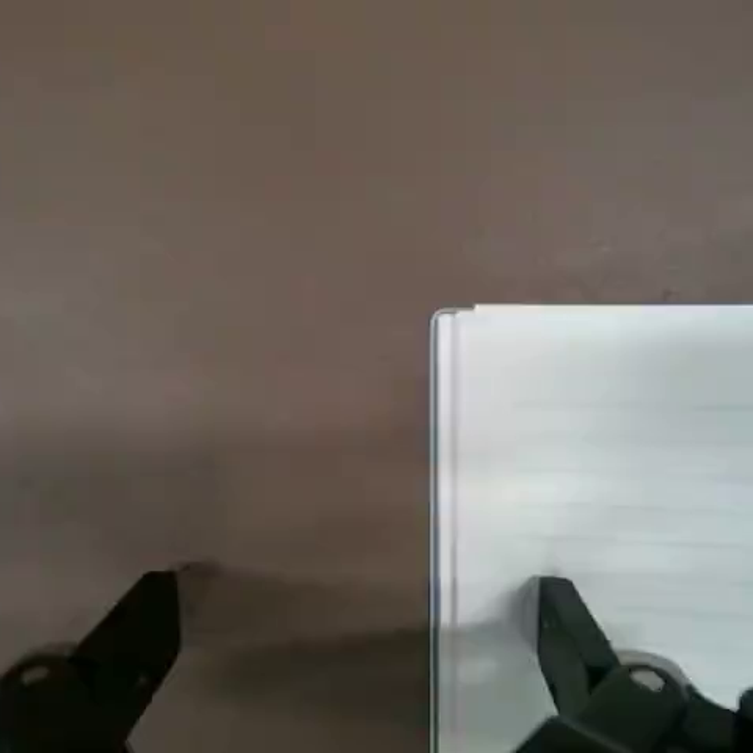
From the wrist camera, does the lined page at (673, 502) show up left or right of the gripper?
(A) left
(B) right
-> B
